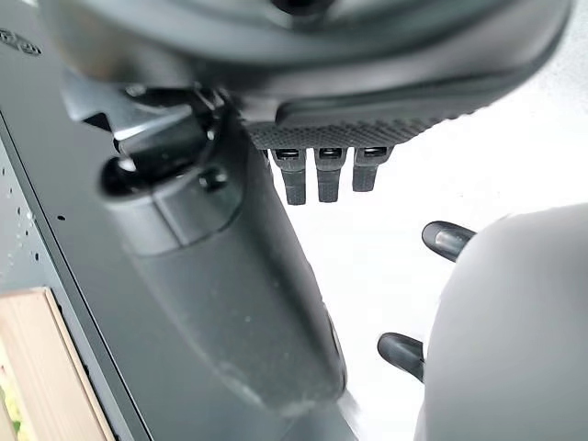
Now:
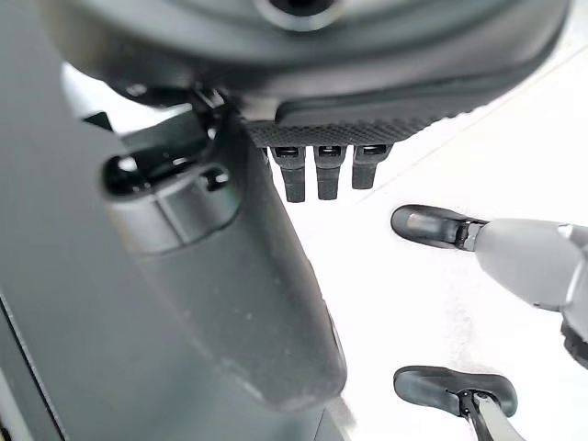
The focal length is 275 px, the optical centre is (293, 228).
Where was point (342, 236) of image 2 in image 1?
[312, 237]
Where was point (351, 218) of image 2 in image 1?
[317, 222]
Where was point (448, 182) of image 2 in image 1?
[383, 180]
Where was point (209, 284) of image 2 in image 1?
on the gripper
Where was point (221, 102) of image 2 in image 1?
on the gripper
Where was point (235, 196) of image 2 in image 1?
on the gripper
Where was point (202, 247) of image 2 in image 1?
on the gripper
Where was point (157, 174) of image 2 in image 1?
on the gripper
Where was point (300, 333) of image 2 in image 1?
on the gripper
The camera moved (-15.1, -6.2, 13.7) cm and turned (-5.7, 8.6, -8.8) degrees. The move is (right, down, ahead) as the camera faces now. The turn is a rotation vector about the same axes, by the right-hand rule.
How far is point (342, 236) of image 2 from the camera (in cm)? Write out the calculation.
Same point in image 1: (312, 237)
Lens distortion: small
With the camera's turn undone = (312, 237) rotated by (5.7, -8.6, 8.8) degrees = (271, 209)
Shift in x = 271 − 342 = -71 px
Pixels from centre = 271 − 293 = -22 px
Depth = (focal length × move right − pixels from centre × move ahead) / shift = (275 × (-15.1) − (-22) × 13.7) / (-71) = (-4152.5 − (-301.4)) / (-71) = -3851.1 / (-71) = 54.2 cm
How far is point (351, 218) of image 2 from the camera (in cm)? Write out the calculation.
Same point in image 1: (317, 222)
Lens distortion: small
With the camera's turn undone = (317, 222) rotated by (5.7, -8.6, 8.8) degrees = (279, 195)
Shift in x = 279 − 351 = -72 px
Pixels from centre = 279 − 293 = -14 px
Depth = (focal length × move right − pixels from centre × move ahead) / shift = (275 × (-15.1) − (-14) × 13.7) / (-72) = (-4152.5 − (-191.8)) / (-72) = -3960.7 / (-72) = 55.0 cm
